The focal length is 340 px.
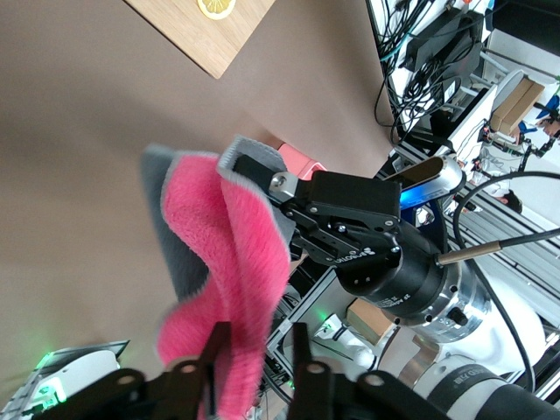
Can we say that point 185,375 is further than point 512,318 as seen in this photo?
No

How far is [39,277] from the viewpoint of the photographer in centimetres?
53.7

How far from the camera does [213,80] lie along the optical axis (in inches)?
20.91

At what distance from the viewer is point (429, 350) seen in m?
0.30

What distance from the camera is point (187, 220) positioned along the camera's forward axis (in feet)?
0.63

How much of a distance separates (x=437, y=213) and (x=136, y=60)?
40.1 centimetres

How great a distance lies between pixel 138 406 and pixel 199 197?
4.58 inches

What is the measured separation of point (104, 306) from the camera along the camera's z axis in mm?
690

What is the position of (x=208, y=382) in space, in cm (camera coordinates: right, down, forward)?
(-2.6, 6.0, 11.9)

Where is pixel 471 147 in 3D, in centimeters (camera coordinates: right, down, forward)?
(121.5, -42.8, 217.1)

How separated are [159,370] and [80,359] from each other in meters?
0.41

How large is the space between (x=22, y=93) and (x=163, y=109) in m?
0.17

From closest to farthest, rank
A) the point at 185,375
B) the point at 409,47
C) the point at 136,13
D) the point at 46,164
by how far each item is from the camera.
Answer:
1. the point at 185,375
2. the point at 136,13
3. the point at 46,164
4. the point at 409,47

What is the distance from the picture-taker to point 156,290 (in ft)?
2.56

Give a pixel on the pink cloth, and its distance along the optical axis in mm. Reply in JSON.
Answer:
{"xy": [218, 255], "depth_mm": 181}

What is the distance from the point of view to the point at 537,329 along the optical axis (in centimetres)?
30.8

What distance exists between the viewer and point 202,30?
1.495 ft

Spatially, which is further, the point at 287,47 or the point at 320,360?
the point at 287,47
